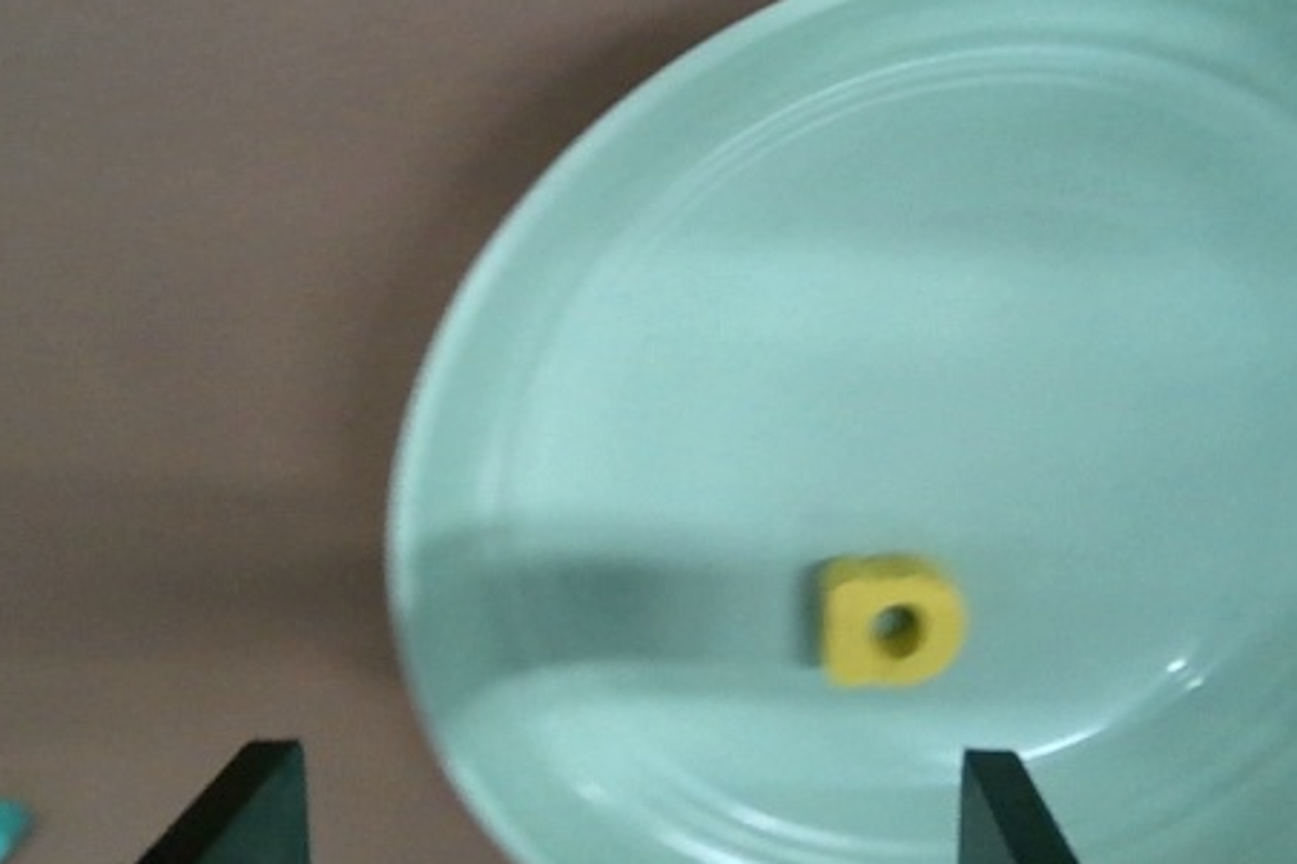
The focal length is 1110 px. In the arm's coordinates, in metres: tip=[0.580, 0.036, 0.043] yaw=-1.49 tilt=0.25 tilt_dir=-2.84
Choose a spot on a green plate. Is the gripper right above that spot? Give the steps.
Green plate: at (1120, 276)
Going straight down, the gripper lands at: (641, 621)
Error right in the image ≈ 0.081 m
Error up in the image ≈ 0.063 m
Image right, in the arm's axes = (cos(yaw), sin(yaw)) = (cos(-1.49), sin(-1.49)) = (0.081, -0.997)
Image up, in the arm's axes = (-sin(yaw), cos(yaw)) = (0.997, 0.081)
Move = error right × image right + error up × image up = 0.081 × (0.081, -0.997) + 0.063 × (0.997, 0.081) = (0.069, -0.076) m
New position = tip + move = (0.580, 0.036) + (0.069, -0.076) = (0.649, -0.040) m
Length of the move = √(0.069² + (-0.076)²) = 0.103 m
Lined up (within 0.02 m)? 0.103 ≥ 0.02, so no
